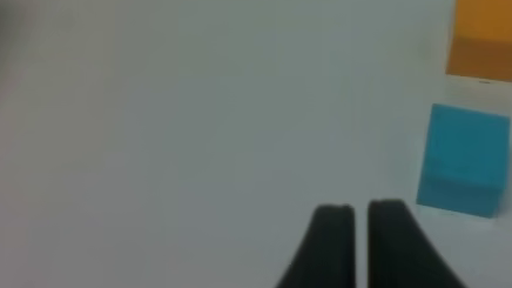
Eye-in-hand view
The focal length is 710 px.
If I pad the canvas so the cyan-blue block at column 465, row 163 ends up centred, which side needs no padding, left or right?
left

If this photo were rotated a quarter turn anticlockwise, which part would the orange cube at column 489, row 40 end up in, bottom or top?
top

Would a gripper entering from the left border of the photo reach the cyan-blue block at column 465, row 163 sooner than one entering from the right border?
no

